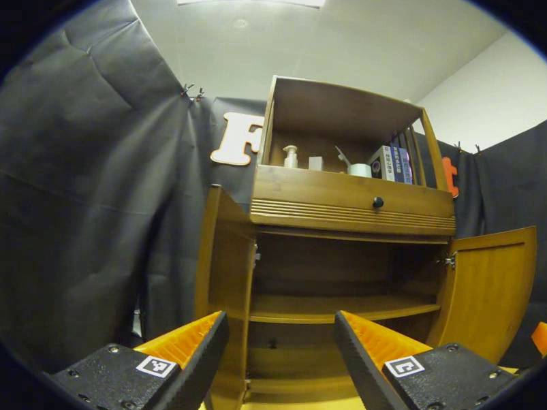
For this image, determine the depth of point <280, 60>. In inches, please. Approx. 63.3 inches
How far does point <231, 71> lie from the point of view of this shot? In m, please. Approx. 1.754 meters
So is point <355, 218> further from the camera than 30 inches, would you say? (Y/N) N
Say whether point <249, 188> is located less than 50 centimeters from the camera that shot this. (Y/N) N
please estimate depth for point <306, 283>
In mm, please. Approx. 726 millimeters
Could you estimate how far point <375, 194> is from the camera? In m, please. Approx. 0.463 meters
